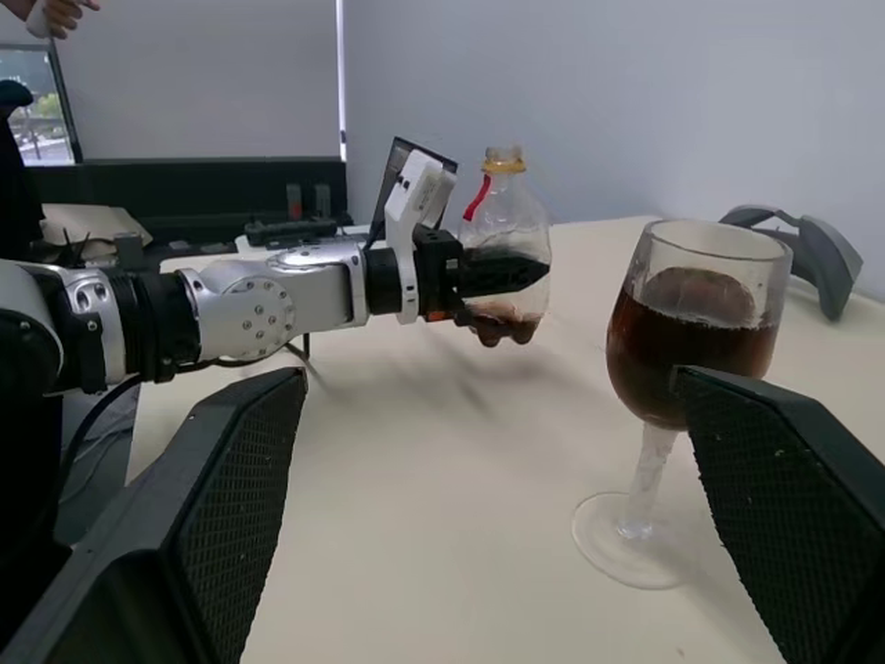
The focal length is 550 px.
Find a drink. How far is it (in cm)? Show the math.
Location: (693, 317)
Opposite edges: (613, 386), (750, 294)
Span in pixels = √((750 − 613)² + (386 − 294)²) = 165 px
Actual span ≈ 6.9 cm
Depth = focal length × actual span ÷ span in pixels = 550 × 6.9 ÷ 165 = 23.0 cm
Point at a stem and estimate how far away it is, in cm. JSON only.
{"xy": [634, 526], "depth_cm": 31.5}
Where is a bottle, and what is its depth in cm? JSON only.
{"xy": [505, 222], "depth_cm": 39.3}
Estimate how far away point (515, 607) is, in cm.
27.3
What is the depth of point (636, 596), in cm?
28.1
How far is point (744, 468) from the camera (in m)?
0.082
